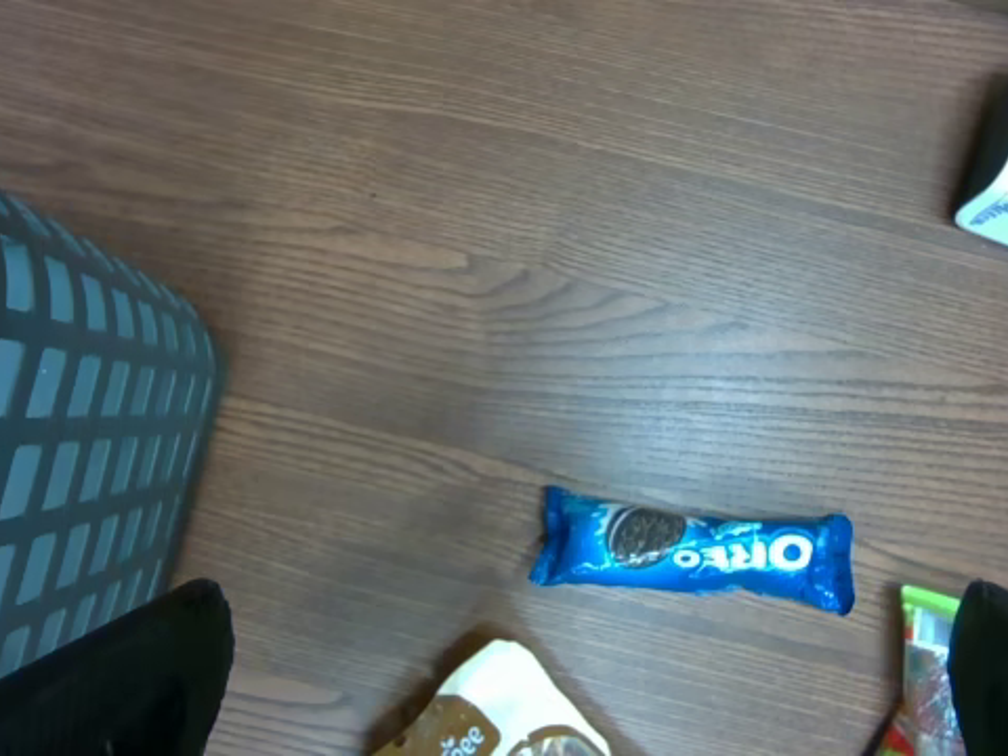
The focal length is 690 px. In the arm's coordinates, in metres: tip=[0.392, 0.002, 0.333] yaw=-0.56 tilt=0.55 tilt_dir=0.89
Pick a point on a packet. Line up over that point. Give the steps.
Packet: pixel (616, 544)
Spot straight below the gripper: (539, 479)
Gap right in the picture ≈ 0.044 m
Gap up in the picture ≈ -0.036 m
Picture right, in the arm's axes = (cos(yaw), sin(yaw)) = (cos(-0.56), sin(-0.56)) = (0.847, -0.531)
Picture up, in the arm's axes = (-sin(yaw), cos(yaw)) = (0.531, 0.847)
Move = gap right × picture right + gap up × picture up = 0.044 × (0.847, -0.531) + (-0.036) × (0.531, 0.847) = (0.018, -0.054) m
New position = tip + move = (0.392, 0.002) + (0.018, -0.054) = (0.410, -0.052) m
Distance to move = √(0.018² + (-0.054)²) = 0.057 m
Already lined up (within 0.02 m)? 0.057 ≥ 0.02, so no
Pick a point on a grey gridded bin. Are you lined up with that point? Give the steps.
Grey gridded bin: pixel (61, 355)
Spot straight below the gripper: (539, 479)
Gap right in the picture ≈ -0.172 m
Gap up in the picture ≈ 0.053 m
Picture right, in the arm's axes = (cos(yaw), sin(yaw)) = (cos(-0.56), sin(-0.56)) = (0.847, -0.531)
Picture up, in the arm's axes = (-sin(yaw), cos(yaw)) = (0.531, 0.847)
Move = gap right × picture right + gap up × picture up = -0.172 × (0.847, -0.531) + 0.053 × (0.531, 0.847) = (-0.118, 0.136) m
New position = tip + move = (0.392, 0.002) + (-0.118, 0.136) = (0.274, 0.138) m
Distance to move = √((-0.118)² + 0.136²) = 0.180 m
Lined up (within 0.02 m)? 0.180 ≥ 0.02, so no
